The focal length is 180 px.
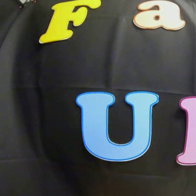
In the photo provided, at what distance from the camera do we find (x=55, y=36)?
0.841 metres

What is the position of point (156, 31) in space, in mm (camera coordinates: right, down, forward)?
(229, -345, 693)

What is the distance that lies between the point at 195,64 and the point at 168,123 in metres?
0.295

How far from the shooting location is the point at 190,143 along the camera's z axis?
1.900ft

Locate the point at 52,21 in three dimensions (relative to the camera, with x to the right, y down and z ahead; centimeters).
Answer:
(-29.0, -48.8, 88.0)

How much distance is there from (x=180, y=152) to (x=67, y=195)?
606 mm

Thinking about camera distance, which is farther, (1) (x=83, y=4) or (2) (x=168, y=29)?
(1) (x=83, y=4)

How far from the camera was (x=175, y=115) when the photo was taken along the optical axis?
0.614m

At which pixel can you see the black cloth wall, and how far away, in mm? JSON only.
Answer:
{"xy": [25, 118], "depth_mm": 816}

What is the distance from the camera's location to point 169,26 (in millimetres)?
672

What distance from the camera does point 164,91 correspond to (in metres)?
0.637

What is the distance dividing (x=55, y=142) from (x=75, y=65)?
0.399 meters

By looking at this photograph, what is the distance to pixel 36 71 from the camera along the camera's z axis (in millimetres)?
846

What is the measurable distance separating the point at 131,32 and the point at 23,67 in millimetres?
563

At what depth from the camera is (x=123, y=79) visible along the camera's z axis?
69.6cm

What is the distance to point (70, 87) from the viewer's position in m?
0.768

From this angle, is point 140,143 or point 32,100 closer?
point 140,143
